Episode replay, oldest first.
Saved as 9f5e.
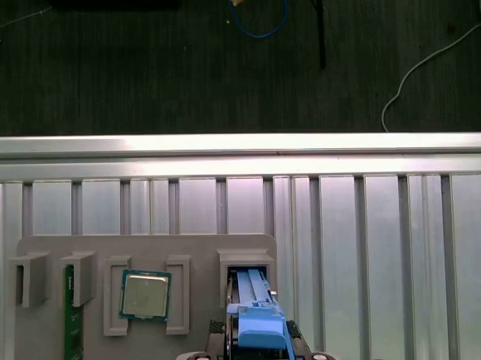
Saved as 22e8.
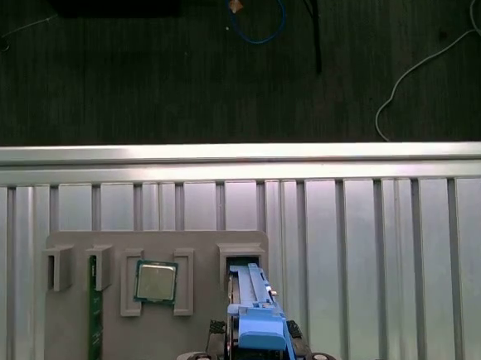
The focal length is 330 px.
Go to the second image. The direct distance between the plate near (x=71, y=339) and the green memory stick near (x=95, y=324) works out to 3.5 centimetres.
